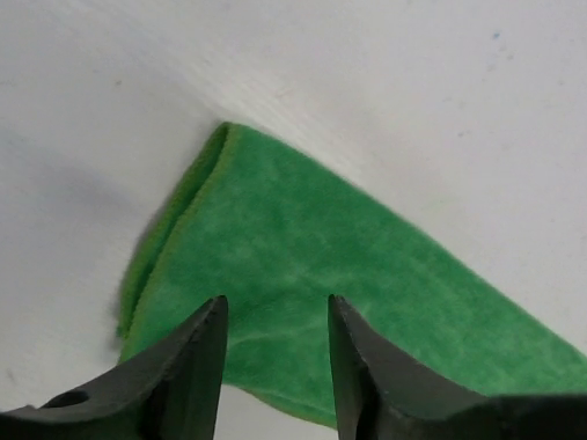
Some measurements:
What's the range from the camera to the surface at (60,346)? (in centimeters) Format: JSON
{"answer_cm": 22.7}
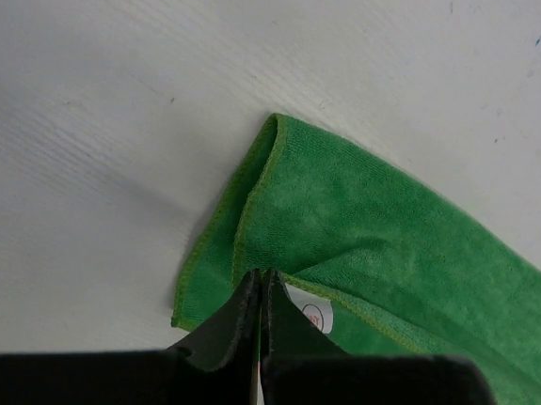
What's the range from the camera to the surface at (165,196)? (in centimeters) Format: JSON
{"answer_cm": 19.3}
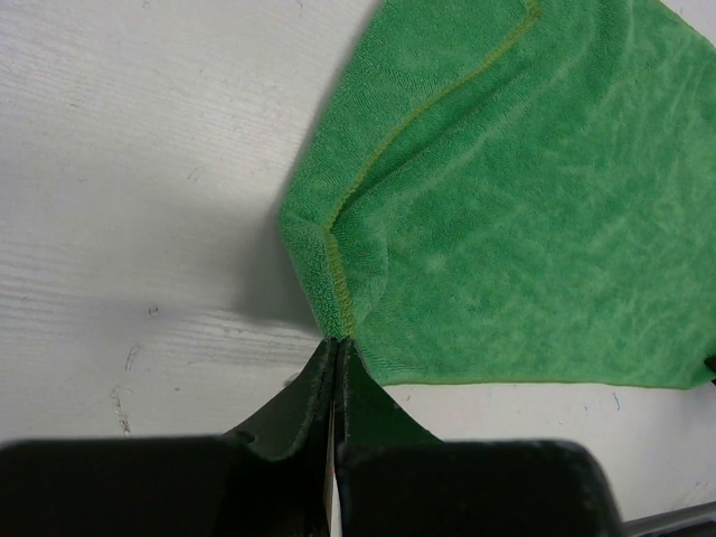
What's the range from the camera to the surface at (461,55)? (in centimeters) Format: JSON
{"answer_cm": 23.3}
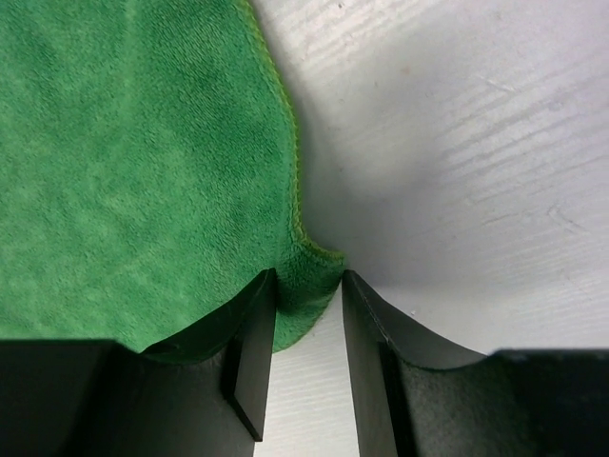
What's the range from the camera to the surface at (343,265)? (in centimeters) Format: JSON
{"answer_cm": 14.8}
